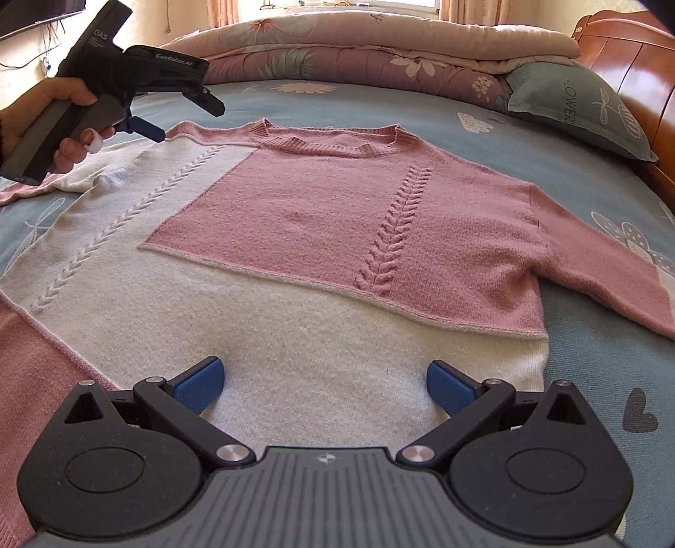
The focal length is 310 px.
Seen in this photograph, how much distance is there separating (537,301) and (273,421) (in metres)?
0.17

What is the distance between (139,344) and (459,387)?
0.521ft

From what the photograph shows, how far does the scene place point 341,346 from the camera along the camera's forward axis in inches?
6.09

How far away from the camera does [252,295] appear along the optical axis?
0.581 ft

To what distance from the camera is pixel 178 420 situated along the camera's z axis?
0.07m

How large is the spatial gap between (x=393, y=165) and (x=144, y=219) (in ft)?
0.81

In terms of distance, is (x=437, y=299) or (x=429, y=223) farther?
(x=429, y=223)

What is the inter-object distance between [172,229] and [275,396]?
16.5 centimetres

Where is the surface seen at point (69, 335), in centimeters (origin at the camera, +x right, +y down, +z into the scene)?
(-16.4, 2.9, 14.9)

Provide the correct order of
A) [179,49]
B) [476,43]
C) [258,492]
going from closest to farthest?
[258,492] < [476,43] < [179,49]

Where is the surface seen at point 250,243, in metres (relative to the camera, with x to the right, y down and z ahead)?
(-0.052, -0.032, 0.210)

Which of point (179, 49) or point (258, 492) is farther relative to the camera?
point (179, 49)

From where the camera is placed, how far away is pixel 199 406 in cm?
10.7

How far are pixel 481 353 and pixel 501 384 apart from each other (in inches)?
2.82

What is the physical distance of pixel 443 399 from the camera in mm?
116

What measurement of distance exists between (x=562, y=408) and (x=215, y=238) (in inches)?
8.78

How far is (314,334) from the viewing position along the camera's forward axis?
15.9 cm

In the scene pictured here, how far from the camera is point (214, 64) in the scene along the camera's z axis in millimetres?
753

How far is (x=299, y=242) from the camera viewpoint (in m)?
0.21

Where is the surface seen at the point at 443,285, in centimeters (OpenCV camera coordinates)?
(7.0, -0.3, 18.2)

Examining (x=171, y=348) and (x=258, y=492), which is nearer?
(x=258, y=492)

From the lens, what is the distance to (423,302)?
0.17 metres

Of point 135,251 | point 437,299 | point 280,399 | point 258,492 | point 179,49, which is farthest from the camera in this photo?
point 179,49
